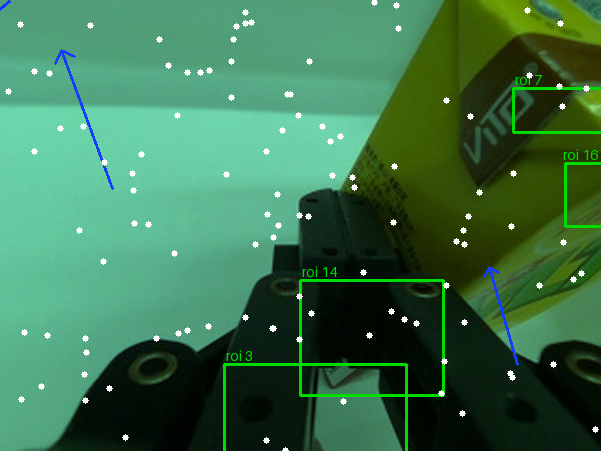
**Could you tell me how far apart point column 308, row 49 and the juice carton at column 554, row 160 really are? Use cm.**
approximately 16.8 centimeters

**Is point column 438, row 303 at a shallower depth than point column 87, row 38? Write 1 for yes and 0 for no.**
1

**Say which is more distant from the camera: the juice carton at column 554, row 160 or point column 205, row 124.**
point column 205, row 124

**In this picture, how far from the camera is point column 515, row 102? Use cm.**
approximately 6.2 centimeters

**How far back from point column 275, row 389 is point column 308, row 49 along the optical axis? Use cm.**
approximately 15.3 centimeters

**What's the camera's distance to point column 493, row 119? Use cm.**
approximately 6.6 centimeters

